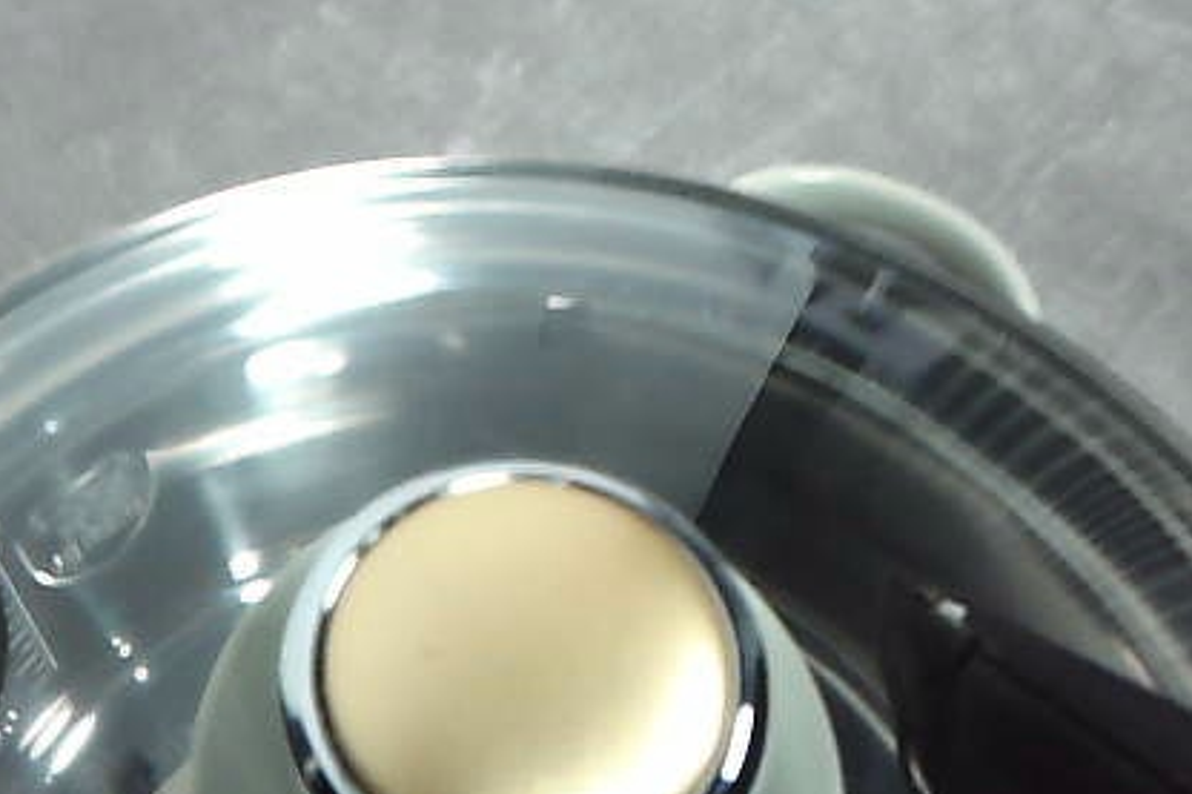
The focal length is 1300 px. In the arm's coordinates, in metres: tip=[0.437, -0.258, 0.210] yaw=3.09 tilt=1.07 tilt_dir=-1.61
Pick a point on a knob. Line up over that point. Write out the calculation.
Knob: at (531, 738)
Where the gripper would land: (444, 620)
Offset right in the image ~ 0.008 m
Offset up in the image ~ -0.015 m
Image right, in the arm's axes = (cos(yaw), sin(yaw)) = (cos(3.09), sin(3.09)) = (-0.999, 0.052)
Image up, in the arm's axes = (-sin(yaw), cos(yaw)) = (-0.052, -0.999)
Move = offset right * image right + offset up * image up = 0.008 * (-0.999, 0.052) + (-0.015) * (-0.052, -0.999) = (-0.007, 0.015) m
New position = tip + move = (0.437, -0.258) + (-0.007, 0.015) = (0.430, -0.243) m
Distance to move = sqrt((-0.007)**2 + 0.015**2) = 0.017 m
Lined up already (within 0.02 m)? 0.017 < 0.02, so yes
